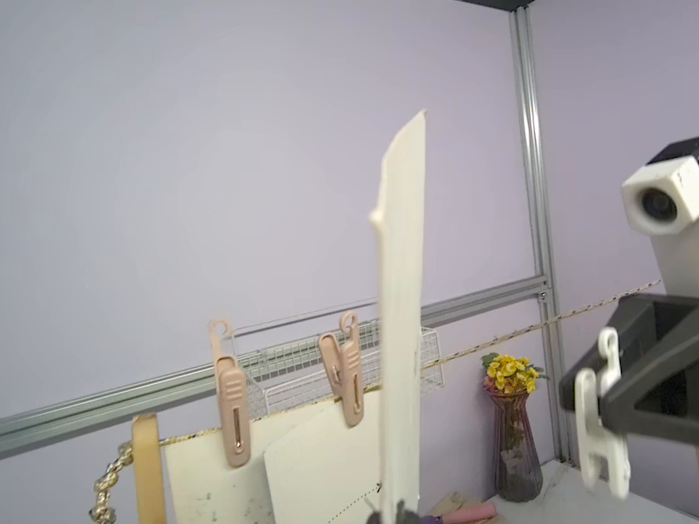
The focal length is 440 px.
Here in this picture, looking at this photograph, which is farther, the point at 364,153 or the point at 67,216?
the point at 364,153

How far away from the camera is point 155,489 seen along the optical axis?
233 millimetres

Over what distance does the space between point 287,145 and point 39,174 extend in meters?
0.31

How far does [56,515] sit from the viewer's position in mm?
579

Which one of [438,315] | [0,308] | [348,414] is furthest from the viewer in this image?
[438,315]

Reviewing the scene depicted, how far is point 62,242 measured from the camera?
59.1 cm

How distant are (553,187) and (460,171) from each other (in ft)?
0.77

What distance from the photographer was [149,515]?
0.759 ft

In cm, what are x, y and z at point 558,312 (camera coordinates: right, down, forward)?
(48.1, 10.9, 96.2)

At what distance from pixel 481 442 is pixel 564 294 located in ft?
1.17

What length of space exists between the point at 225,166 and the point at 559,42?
700 millimetres

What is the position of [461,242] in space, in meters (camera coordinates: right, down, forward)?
(0.227, -0.036, 0.869)

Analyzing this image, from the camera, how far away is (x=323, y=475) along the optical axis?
27.5 centimetres

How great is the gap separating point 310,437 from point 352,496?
0.06 m

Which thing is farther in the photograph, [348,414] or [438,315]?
[438,315]

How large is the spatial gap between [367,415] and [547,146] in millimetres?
834

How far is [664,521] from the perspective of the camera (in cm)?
70.0

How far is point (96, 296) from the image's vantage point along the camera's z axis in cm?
60.4

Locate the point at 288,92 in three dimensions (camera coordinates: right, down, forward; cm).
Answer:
(-9.0, -24.4, 71.7)

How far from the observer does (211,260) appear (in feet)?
2.18

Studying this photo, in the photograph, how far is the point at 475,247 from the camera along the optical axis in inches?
34.80

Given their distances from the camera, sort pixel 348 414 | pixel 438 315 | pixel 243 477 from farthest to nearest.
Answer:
pixel 438 315 → pixel 348 414 → pixel 243 477

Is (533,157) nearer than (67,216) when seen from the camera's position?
No
